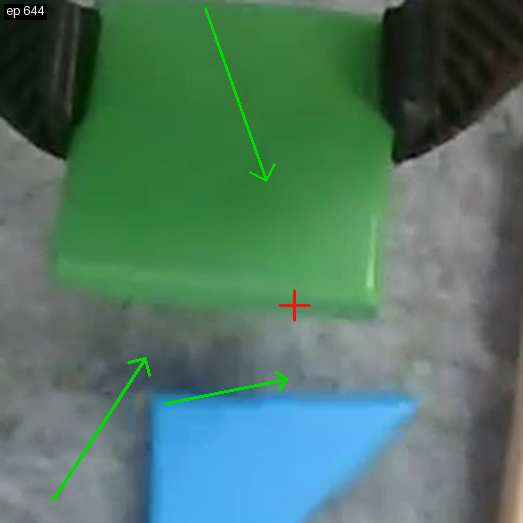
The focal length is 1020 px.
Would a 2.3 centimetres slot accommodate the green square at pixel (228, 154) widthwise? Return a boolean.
false
